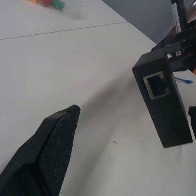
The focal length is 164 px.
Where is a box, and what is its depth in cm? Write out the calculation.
Location: (163, 102)
Edges: (146, 105), (179, 93)
Size in pixels = sqrt((179 - 146)**2 + (105 - 93)**2) = 35 px
Real size ~ 2.3 cm
Distance from the camera = focal length * real size / size in pixels = 164 * 2.3 / 35 = 10.8 cm
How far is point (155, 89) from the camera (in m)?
0.106
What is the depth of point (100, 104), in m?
0.256
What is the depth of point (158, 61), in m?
0.100
